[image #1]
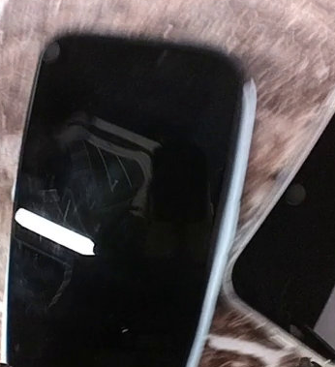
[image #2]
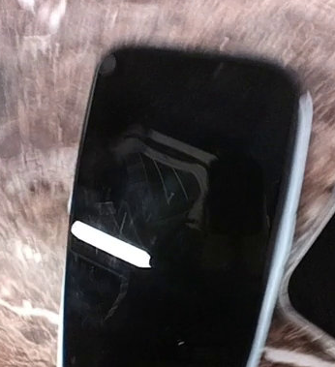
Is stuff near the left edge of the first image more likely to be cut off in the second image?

no

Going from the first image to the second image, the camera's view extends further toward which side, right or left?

left

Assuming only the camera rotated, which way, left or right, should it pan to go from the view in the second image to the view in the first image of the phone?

right

